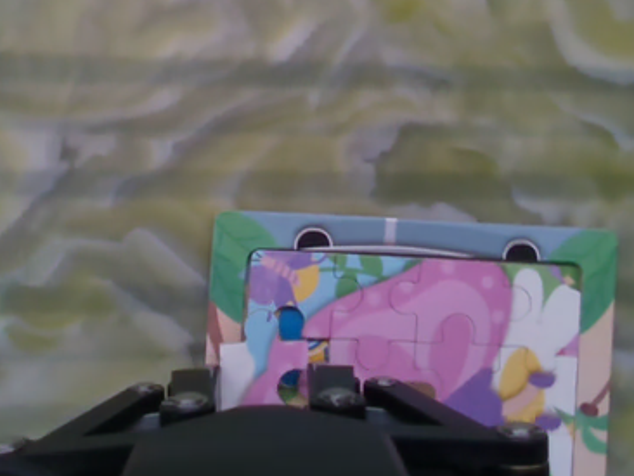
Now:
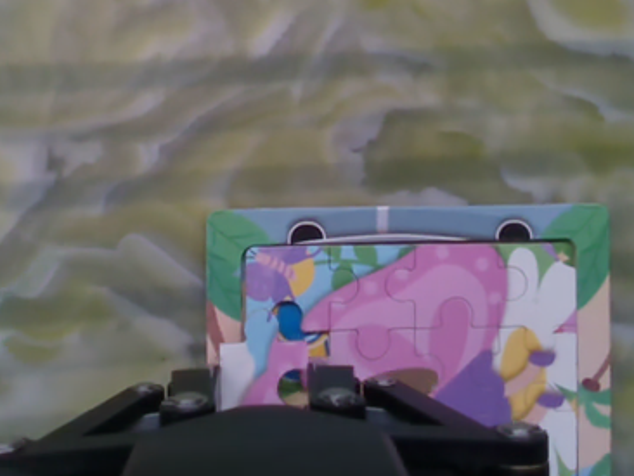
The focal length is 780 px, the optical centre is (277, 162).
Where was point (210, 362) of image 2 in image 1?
[209, 362]
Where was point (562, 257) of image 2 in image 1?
[567, 280]
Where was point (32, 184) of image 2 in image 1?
[43, 172]
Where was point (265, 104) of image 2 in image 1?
[282, 109]
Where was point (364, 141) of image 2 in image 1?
[377, 152]
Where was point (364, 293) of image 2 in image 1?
[367, 303]
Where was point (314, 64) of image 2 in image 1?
[333, 73]
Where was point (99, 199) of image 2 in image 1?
[109, 192]
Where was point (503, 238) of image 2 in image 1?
[510, 257]
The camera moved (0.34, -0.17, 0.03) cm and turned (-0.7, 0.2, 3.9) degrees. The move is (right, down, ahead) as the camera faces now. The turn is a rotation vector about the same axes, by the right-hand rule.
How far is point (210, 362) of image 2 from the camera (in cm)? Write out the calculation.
Same point in image 1: (209, 362)
Lens distortion: small
With the camera's turn undone = (209, 362) rotated by (0.7, -0.2, -3.9) degrees = (220, 356)
Parallax in x = 220 − 210 = 10 px
Pixels from centre = 220 − 277 = -57 px
Depth = (focal length × move right − pixels from centre × move ahead) / parallax = (780 × 0.34 − (-57) × 0.03) / 10 = (265.2 − (-1.71)) / 10 = 266.91 / 10 = 26.7 cm
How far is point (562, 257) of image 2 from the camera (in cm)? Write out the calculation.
Same point in image 1: (567, 280)
Lens distortion: small
With the camera's turn undone = (567, 280) rotated by (0.7, -0.2, -3.9) degrees = (570, 250)
Parallax in x = 570 − 562 = 8 px, too small to triangulate
Estimated depth ≈ 28.6 cm
